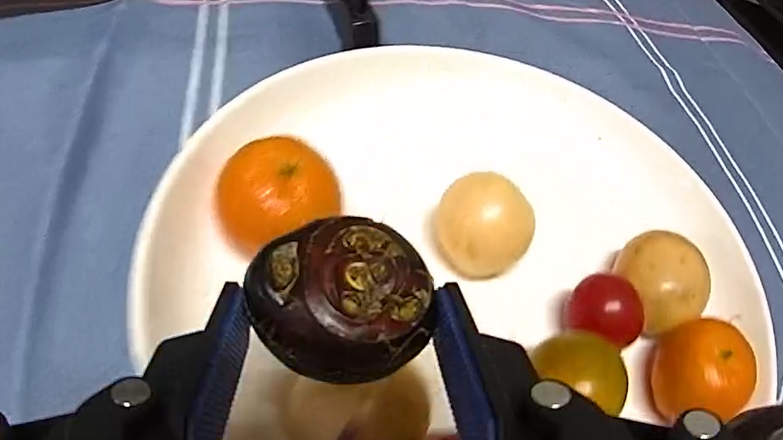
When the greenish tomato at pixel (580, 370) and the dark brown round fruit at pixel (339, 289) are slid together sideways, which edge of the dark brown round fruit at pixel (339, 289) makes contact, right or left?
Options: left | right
right
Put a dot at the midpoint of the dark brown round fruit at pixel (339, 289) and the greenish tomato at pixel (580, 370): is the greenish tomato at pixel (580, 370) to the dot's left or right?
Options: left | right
right
